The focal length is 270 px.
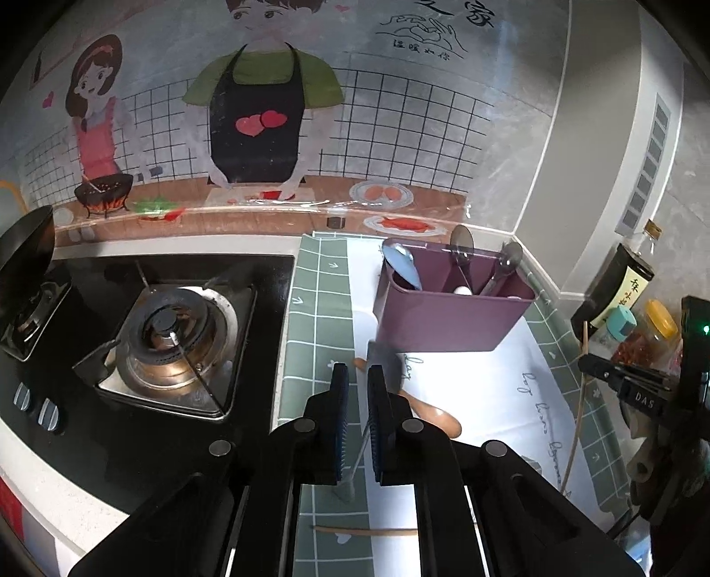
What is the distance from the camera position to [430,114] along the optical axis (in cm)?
36.9

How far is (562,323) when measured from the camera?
0.375 metres

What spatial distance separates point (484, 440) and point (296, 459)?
273 millimetres

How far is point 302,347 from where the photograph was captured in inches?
12.40

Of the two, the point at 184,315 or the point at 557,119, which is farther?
the point at 557,119

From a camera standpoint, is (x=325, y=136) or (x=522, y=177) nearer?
(x=325, y=136)

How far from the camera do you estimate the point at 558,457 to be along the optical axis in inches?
9.04

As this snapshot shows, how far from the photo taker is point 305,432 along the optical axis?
74mm

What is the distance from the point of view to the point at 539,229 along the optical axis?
45.2 cm

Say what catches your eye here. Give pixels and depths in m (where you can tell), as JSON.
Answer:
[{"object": "metal utensil", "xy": [384, 361]}, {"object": "wooden spoon", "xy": [437, 415], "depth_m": 0.273}, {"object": "gas stove", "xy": [173, 337], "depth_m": 0.261}, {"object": "green-and-white mat", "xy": [310, 310], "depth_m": 0.360}]

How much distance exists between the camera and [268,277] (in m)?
0.400

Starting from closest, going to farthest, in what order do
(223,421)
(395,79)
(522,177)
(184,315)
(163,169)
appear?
(223,421) → (184,315) → (395,79) → (163,169) → (522,177)

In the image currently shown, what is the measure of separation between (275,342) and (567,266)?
0.491 meters

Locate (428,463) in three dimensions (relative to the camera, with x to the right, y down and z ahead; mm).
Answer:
(19, 43, 61)

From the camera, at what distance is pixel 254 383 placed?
0.271 meters

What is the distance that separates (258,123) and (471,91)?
362 mm

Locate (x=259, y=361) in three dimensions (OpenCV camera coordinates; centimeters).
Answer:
(-11.0, 7.0, 29.4)

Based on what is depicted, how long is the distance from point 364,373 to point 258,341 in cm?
13.2
